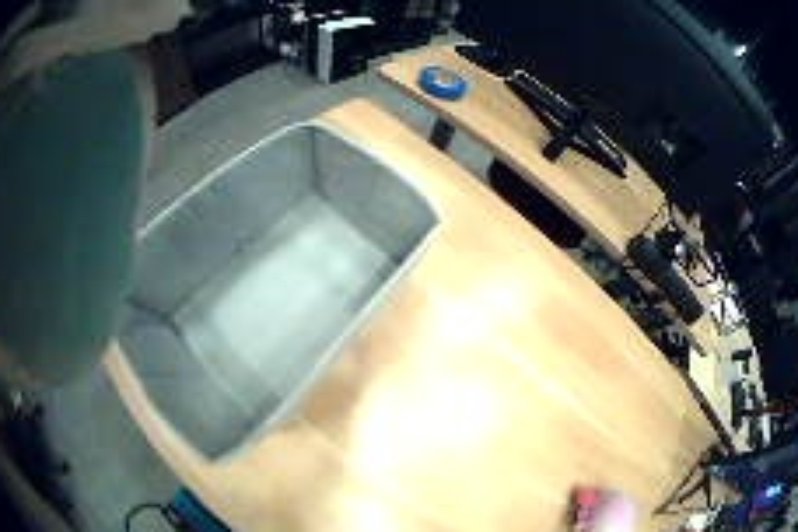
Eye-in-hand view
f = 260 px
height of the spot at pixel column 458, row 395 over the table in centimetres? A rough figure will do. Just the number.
0

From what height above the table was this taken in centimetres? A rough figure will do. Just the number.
40

